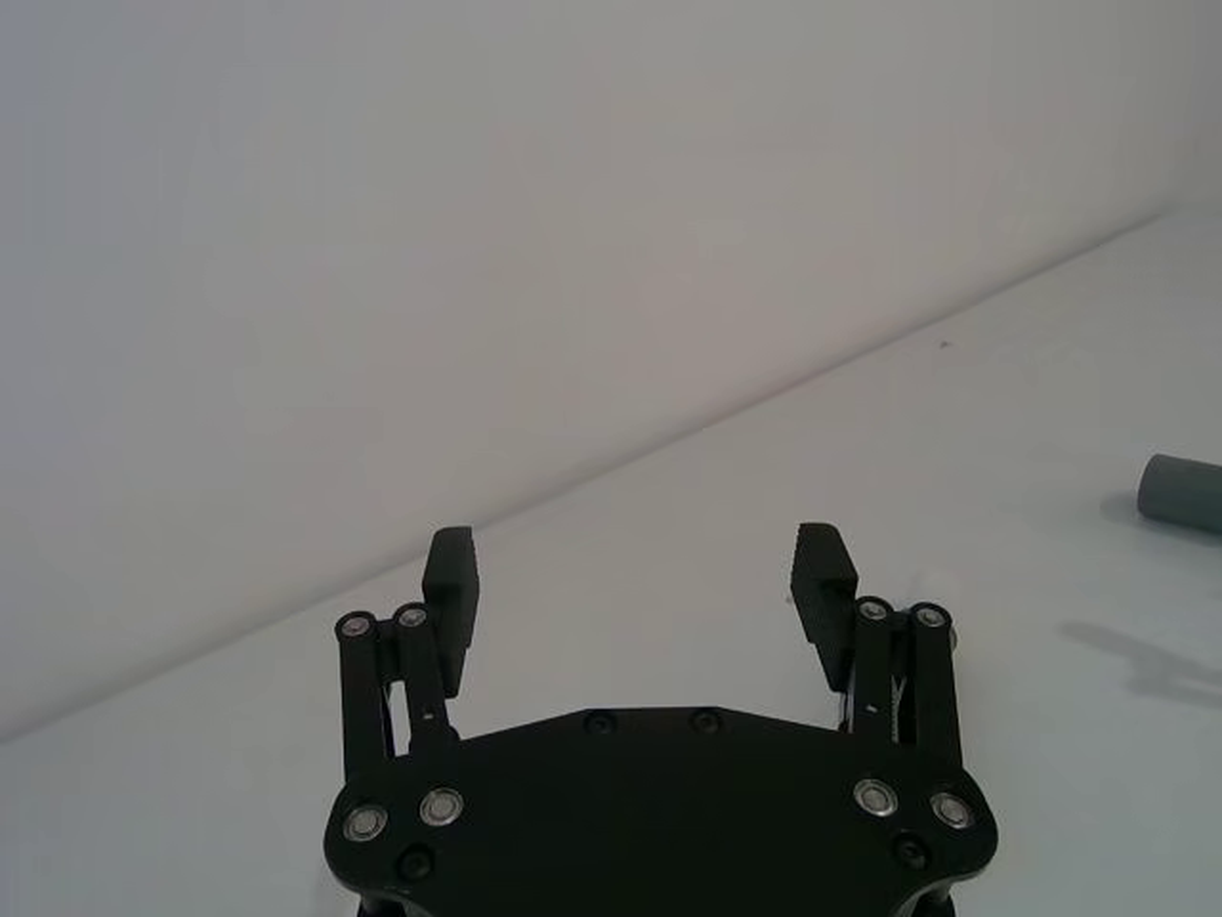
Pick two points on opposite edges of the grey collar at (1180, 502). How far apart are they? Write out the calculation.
Actual size ~ 3.1 cm
Edge pixels: (1176, 526), (1190, 459)
Size in the image = sqrt((1190 - 1176)**2 + (526 - 459)**2) = 68 px
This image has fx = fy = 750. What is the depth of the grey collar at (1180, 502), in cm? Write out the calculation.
Distance = focal length * actual size / size in the image = 750 * 3.1 / 68 = 34.2 cm
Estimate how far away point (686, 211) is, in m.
0.45
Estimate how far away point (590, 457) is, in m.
0.48
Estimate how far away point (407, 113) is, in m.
0.34
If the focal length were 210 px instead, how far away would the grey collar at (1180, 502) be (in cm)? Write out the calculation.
Distance = focal length * actual size / size in the image = 210 * 3.1 / 68 = 9.6 cm
